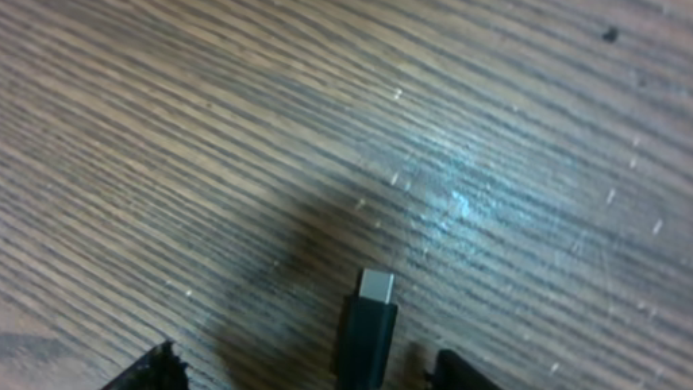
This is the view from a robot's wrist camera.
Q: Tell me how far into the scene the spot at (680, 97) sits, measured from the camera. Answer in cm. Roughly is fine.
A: Close to 12 cm.
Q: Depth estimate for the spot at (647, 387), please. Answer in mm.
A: Close to 108 mm.
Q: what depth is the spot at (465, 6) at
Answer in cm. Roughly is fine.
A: 12 cm.
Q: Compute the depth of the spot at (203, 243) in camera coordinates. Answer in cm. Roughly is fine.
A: Looks like 12 cm.
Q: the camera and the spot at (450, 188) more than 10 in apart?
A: No.
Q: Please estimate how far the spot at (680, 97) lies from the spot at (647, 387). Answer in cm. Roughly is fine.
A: Estimated: 7 cm.
